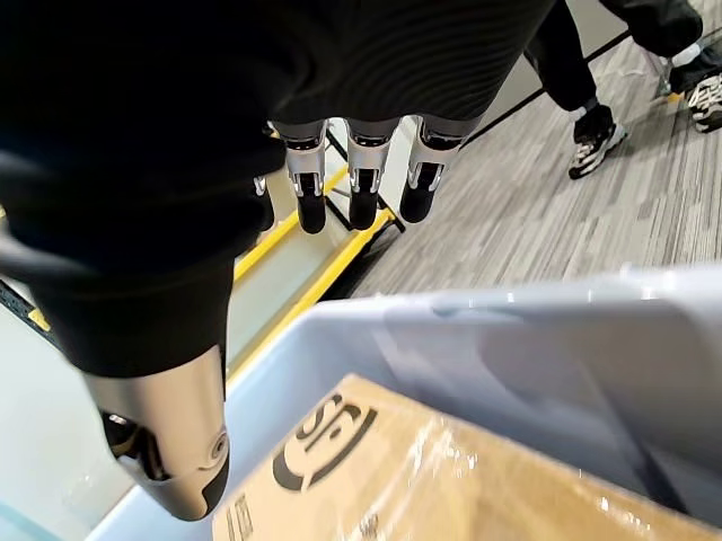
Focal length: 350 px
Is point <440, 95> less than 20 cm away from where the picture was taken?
yes

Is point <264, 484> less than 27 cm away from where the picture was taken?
yes

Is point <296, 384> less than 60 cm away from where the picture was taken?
yes

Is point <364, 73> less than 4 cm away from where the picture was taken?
no

